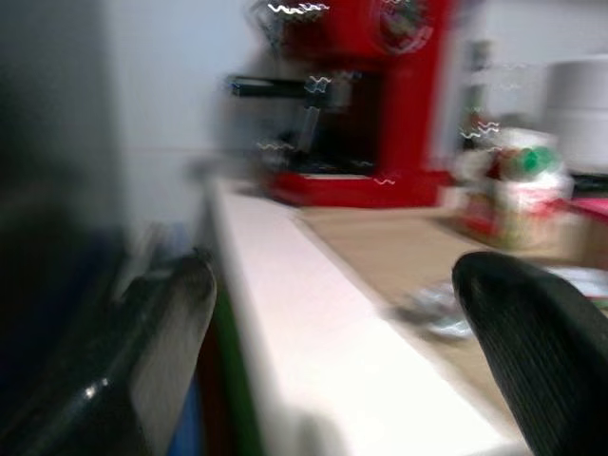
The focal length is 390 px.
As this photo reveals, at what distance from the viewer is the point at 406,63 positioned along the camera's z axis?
459 millimetres

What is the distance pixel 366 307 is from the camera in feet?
0.855

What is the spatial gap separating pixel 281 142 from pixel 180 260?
433mm

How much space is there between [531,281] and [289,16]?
465 mm

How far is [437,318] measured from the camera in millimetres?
226

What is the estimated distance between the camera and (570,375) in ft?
0.203

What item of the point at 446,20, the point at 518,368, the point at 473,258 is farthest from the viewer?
the point at 446,20

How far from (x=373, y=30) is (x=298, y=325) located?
35.5 centimetres

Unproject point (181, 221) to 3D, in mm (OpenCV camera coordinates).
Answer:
(-216, -18, 684)

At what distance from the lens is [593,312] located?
0.216 ft

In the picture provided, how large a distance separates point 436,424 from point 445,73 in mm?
436

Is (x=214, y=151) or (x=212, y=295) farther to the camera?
(x=214, y=151)

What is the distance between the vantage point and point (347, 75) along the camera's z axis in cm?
49.0

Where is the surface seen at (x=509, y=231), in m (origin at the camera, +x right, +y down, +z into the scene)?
(0.199, -0.001, 0.374)

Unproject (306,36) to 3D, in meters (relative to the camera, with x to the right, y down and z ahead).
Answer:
(0.002, -0.230, 0.453)

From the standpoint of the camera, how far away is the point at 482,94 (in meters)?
0.654

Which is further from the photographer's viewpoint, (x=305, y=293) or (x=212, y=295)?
(x=305, y=293)

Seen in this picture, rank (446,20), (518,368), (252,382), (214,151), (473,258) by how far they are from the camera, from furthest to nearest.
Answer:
(214,151) > (446,20) > (252,382) > (473,258) > (518,368)

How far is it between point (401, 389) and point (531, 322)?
0.130m

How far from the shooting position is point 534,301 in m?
0.071

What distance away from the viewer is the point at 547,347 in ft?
0.218

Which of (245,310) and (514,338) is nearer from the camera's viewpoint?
(514,338)
